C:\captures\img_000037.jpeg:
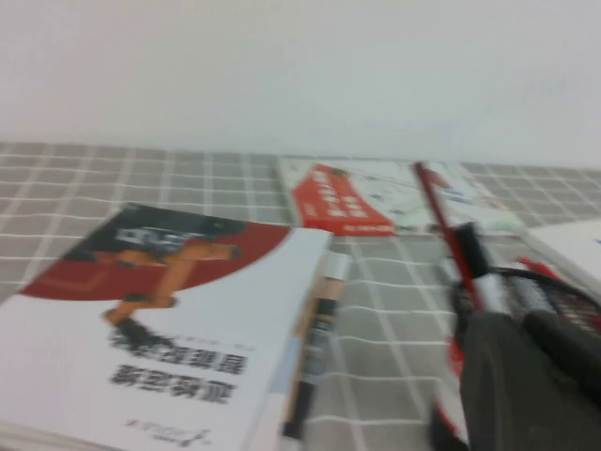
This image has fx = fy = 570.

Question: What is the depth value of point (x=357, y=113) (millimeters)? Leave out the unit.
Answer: 773

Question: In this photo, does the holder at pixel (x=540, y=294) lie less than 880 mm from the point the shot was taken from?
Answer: yes

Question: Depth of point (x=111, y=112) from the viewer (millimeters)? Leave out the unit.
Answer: 731

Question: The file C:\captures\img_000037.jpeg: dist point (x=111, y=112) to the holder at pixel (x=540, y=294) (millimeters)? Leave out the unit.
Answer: 546

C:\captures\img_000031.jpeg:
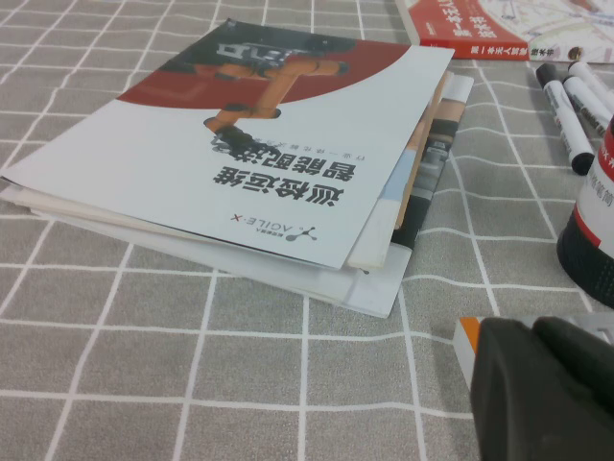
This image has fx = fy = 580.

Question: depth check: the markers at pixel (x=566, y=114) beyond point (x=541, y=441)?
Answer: yes

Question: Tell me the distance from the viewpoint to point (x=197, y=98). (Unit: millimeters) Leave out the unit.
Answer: 423

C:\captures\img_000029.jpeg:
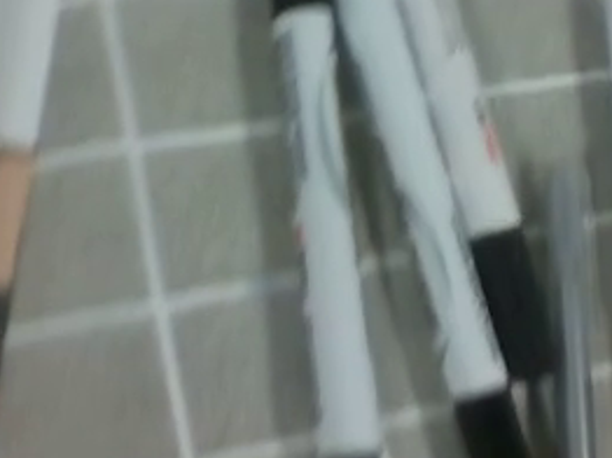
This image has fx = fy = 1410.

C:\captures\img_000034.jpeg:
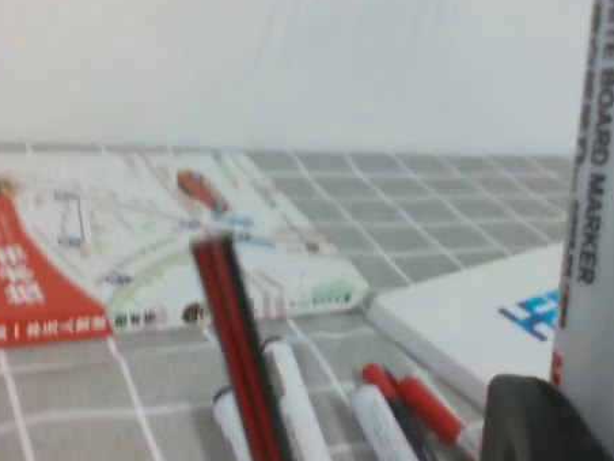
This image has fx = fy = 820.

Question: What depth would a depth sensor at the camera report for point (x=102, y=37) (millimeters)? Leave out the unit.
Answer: 551

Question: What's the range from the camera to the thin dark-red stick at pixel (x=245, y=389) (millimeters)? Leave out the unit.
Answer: 130

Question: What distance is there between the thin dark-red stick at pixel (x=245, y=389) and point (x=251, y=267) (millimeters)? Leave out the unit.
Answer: 306

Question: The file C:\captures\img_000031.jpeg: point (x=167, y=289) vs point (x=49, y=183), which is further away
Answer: point (x=49, y=183)

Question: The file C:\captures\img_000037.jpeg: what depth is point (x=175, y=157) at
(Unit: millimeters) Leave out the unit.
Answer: 740

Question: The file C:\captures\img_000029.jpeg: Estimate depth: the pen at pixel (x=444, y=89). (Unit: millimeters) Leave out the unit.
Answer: 361

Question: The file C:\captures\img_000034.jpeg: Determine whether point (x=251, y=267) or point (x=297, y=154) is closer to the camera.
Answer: point (x=251, y=267)

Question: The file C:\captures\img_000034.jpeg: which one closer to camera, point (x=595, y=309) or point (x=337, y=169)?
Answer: point (x=595, y=309)

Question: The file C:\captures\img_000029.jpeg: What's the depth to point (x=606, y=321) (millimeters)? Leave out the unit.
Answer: 377

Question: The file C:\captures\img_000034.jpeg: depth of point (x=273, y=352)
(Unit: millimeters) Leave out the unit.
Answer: 385

